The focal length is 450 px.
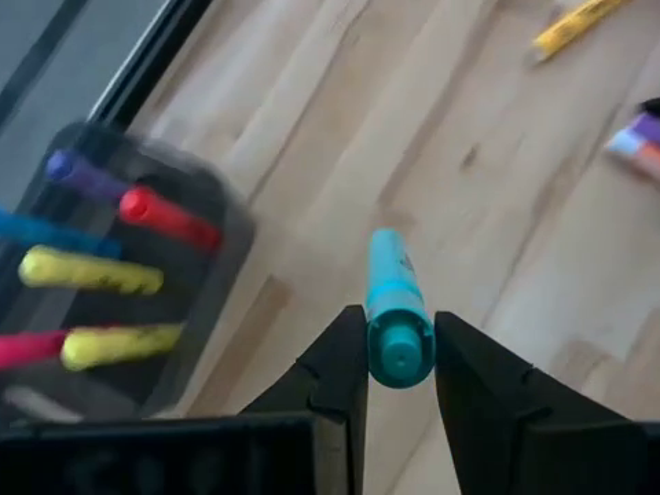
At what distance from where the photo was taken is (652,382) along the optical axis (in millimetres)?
301

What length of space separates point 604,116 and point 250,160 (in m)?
0.291

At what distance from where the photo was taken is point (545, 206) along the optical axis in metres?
0.335

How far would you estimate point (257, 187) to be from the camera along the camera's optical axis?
381 millimetres

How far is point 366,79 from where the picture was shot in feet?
1.246

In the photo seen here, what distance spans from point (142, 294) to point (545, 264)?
0.325 metres

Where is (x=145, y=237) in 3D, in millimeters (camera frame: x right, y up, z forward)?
(-155, 9, 390)

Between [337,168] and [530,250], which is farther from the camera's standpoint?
[337,168]

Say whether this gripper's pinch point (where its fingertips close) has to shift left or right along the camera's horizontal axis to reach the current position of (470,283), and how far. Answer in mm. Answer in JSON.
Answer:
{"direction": "right", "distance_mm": 90}

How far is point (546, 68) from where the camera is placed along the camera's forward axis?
1.159 feet

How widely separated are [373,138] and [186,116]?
168mm

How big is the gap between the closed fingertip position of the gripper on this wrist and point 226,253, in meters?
0.235

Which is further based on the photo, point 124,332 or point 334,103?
point 334,103

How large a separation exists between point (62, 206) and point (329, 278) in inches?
9.30

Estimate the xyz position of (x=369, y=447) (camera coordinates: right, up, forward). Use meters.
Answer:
(0.030, -0.150, 0.329)

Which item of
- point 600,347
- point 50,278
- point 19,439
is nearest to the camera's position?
point 19,439

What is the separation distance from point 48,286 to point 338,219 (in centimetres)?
25.4

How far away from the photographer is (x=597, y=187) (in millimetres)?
330

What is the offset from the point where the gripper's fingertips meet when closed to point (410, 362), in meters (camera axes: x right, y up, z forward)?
(-0.002, -0.005, -0.013)

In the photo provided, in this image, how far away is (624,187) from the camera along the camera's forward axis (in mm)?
326

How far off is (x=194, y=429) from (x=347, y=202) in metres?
0.333

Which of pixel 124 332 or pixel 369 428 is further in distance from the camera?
pixel 369 428

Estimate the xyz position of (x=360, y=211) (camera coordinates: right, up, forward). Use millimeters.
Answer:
(26, 29, 361)

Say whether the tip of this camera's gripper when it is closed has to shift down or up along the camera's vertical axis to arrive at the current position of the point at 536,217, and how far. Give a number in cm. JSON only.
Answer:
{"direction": "up", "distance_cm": 4.3}

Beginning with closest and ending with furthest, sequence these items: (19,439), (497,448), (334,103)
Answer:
(19,439)
(497,448)
(334,103)

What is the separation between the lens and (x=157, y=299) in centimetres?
37.9

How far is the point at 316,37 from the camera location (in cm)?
39.4
